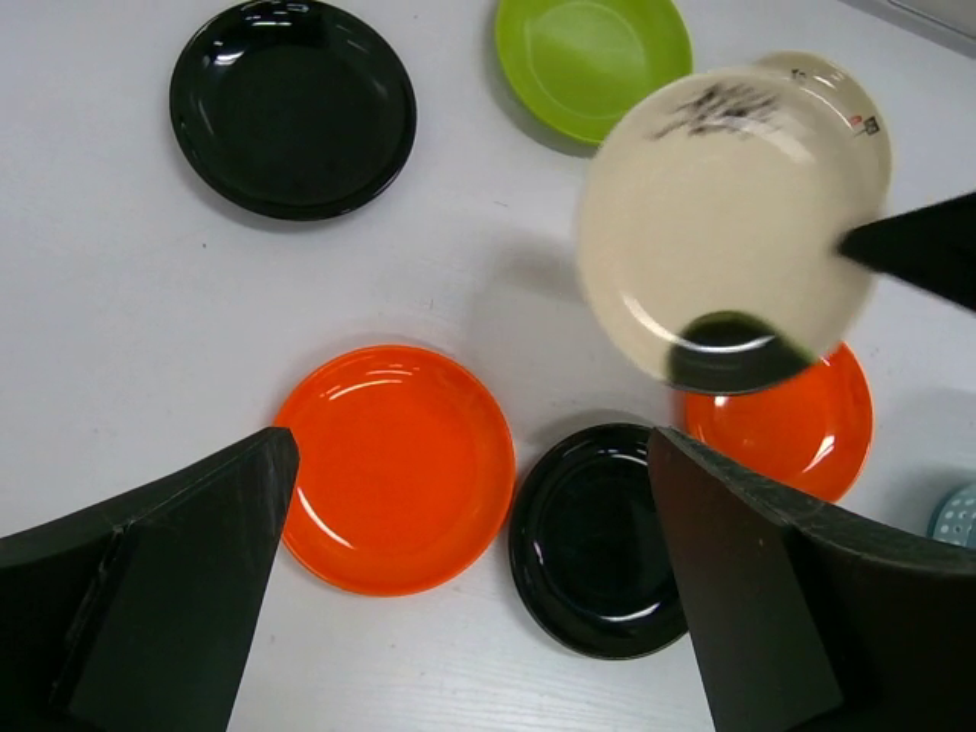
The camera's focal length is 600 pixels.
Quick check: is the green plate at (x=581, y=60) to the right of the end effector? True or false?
true
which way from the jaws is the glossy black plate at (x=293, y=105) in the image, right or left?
left
